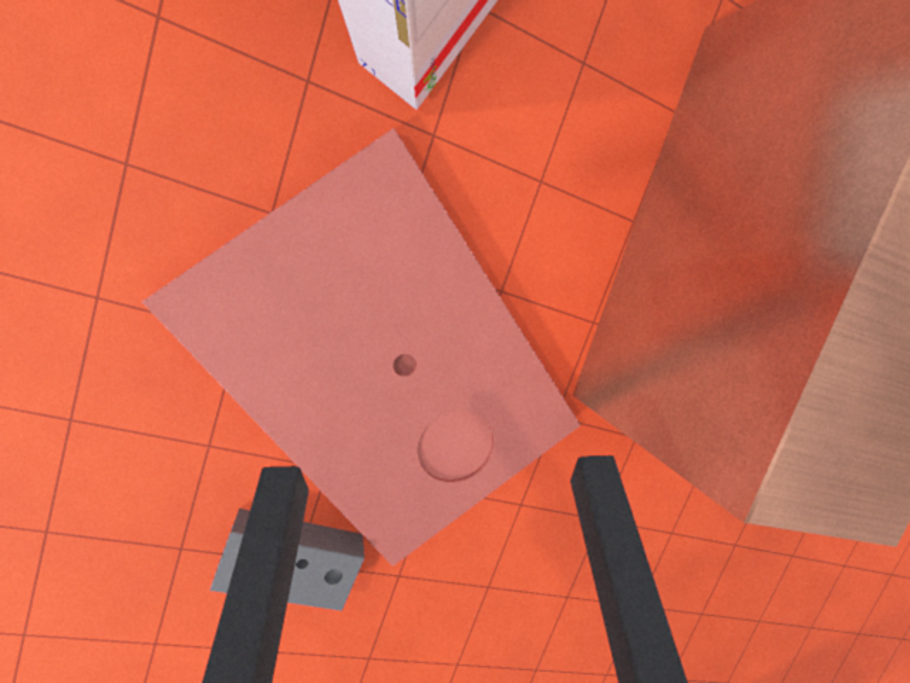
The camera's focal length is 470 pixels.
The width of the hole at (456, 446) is 4 cm.
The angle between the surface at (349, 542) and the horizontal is 90 degrees.
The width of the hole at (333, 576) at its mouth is 1 cm.
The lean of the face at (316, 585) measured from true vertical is 89 degrees.
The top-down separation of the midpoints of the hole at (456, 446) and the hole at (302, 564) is 9 cm.
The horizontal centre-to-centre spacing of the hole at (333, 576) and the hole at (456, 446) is 9 cm.
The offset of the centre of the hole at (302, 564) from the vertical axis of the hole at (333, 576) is 2 cm.
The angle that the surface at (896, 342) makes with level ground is 0 degrees.
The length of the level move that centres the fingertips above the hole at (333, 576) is 12 cm.
